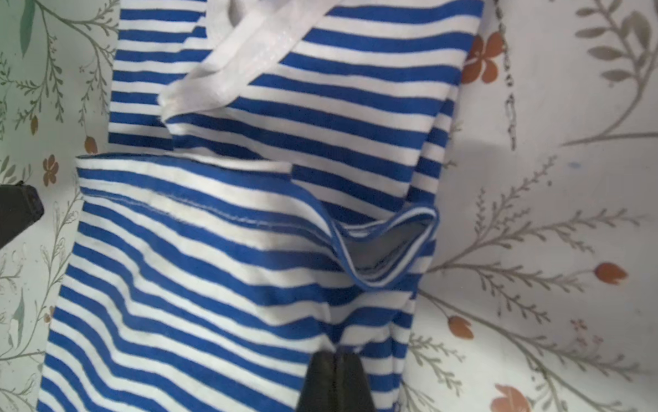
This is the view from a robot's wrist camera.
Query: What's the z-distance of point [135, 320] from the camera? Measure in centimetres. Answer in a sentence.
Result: The estimated depth of point [135, 320] from the camera is 16.6 cm.
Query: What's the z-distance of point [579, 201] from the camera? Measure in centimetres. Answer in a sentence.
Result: The estimated depth of point [579, 201] from the camera is 10.6 cm.
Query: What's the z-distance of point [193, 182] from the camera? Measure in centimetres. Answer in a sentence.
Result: The estimated depth of point [193, 182] from the camera is 13.9 cm.
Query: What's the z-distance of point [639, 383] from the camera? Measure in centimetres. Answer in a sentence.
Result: The estimated depth of point [639, 383] from the camera is 10.4 cm.
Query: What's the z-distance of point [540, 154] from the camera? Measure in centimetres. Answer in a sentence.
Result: The estimated depth of point [540, 154] from the camera is 10.9 cm.
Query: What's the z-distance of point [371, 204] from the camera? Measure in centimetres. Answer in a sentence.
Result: The estimated depth of point [371, 204] from the camera is 12.4 cm.
